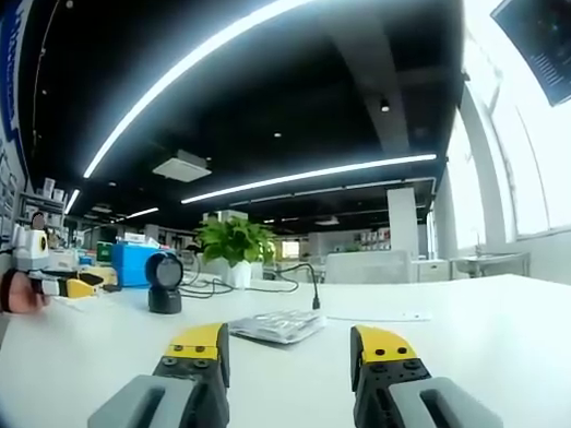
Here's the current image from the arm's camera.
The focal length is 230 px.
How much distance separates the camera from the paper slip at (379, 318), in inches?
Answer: 16.3 in
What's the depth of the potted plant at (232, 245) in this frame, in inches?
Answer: 36.7 in
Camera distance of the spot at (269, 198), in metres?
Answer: 5.311 m
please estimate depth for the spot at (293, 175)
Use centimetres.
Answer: 441.3 cm
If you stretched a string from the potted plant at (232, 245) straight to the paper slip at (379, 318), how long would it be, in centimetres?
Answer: 66.7 cm
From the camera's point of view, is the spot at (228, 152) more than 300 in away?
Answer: no
